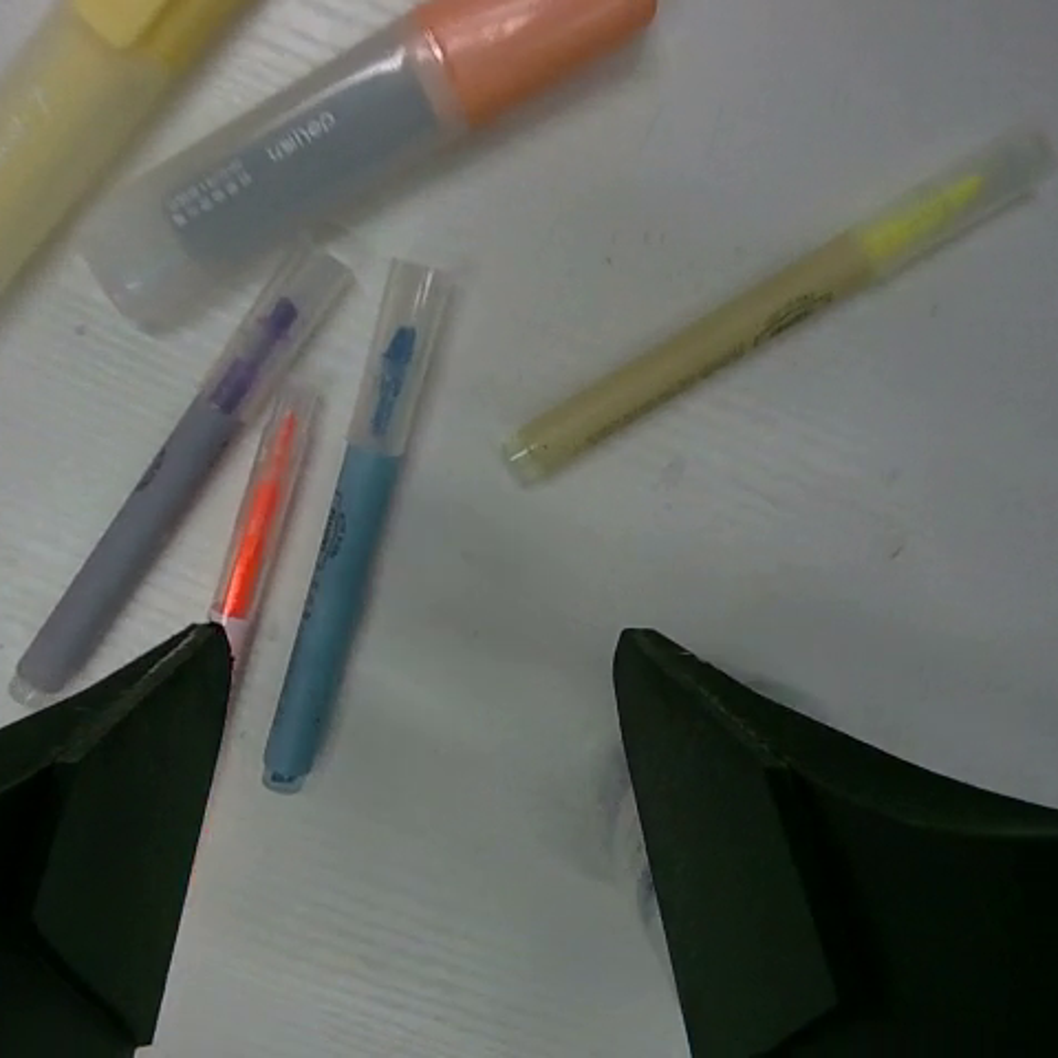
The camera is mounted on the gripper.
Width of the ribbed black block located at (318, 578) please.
Ribbed black block not visible.
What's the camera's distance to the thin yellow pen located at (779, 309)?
17.2cm.
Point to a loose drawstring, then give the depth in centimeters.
No loose drawstring in view.
